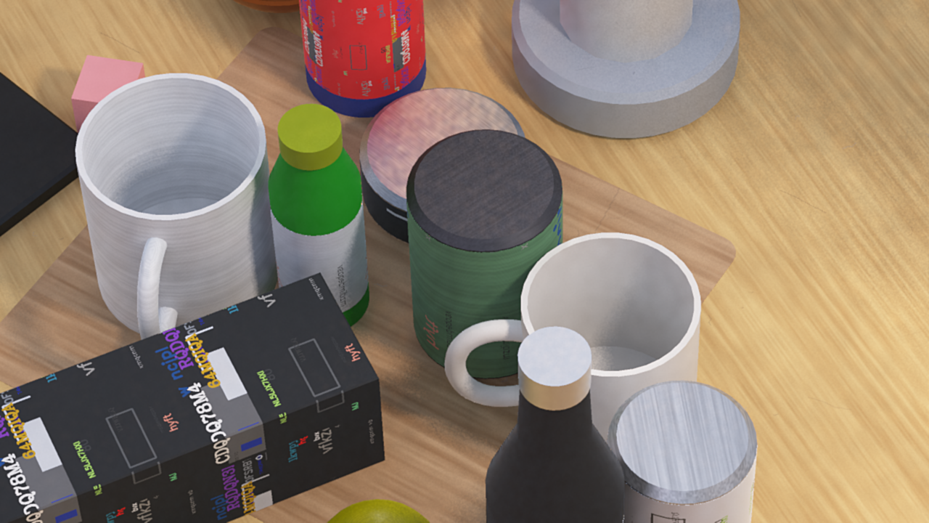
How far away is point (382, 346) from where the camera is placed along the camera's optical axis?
164.3 centimetres

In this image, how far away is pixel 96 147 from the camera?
1626mm

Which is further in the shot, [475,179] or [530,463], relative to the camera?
[475,179]

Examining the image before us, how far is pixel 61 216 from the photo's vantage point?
1.70 meters

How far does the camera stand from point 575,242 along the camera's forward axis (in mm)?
1565

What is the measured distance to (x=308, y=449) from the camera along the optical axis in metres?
1.56

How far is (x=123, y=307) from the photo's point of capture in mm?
1642

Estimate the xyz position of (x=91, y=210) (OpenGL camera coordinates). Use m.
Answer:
(-0.179, 0.025, -1.597)

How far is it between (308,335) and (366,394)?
0.131 feet

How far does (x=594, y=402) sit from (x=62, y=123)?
1.160 feet

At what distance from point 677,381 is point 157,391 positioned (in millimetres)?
247

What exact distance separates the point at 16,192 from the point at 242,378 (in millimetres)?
211

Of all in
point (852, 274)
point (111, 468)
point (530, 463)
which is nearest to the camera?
point (530, 463)

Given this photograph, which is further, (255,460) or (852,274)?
(852,274)

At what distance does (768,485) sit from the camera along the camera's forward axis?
1588mm

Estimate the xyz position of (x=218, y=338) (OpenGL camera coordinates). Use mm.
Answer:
(-116, -36, -1563)

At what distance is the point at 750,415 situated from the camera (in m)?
1.61
